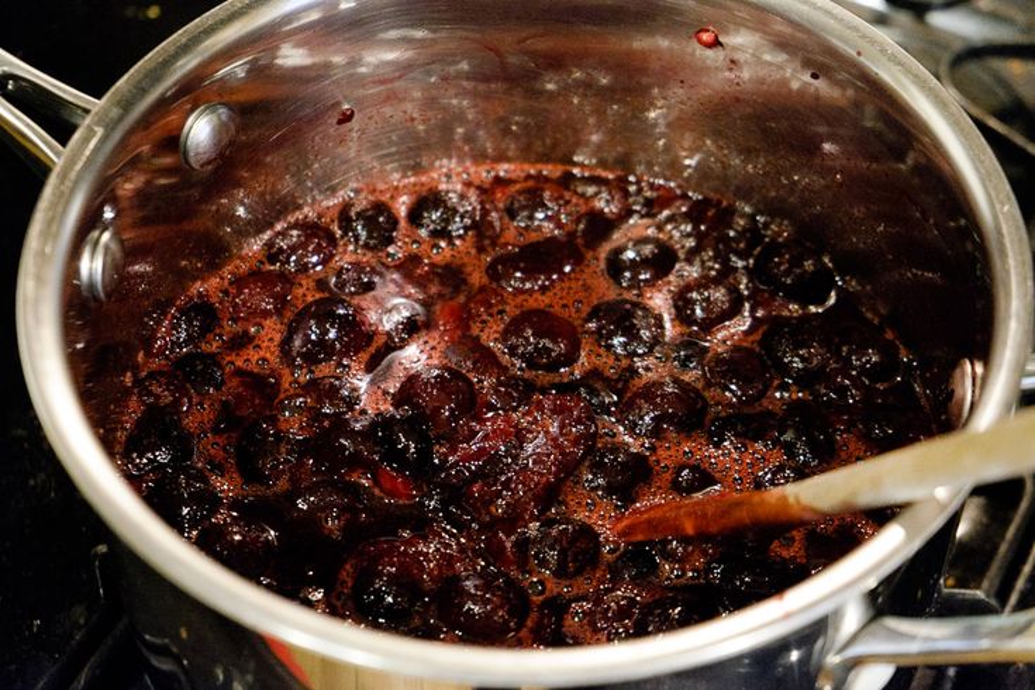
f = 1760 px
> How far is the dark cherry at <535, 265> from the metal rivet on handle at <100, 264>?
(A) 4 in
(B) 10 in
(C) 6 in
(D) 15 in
A
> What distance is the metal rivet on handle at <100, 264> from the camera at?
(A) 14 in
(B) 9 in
A
